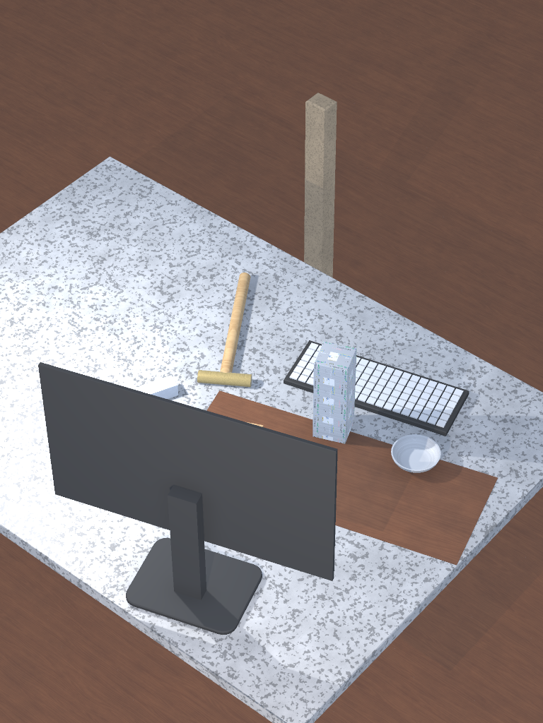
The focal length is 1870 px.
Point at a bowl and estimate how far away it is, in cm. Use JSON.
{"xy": [416, 453], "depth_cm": 370.9}
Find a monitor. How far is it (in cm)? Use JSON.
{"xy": [192, 492], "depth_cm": 327.4}
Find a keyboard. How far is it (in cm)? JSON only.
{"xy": [390, 392], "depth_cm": 381.3}
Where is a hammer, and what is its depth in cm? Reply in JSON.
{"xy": [231, 344], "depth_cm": 390.3}
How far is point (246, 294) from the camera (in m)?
4.022
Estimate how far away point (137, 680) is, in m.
4.397
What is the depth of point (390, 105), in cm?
597.5
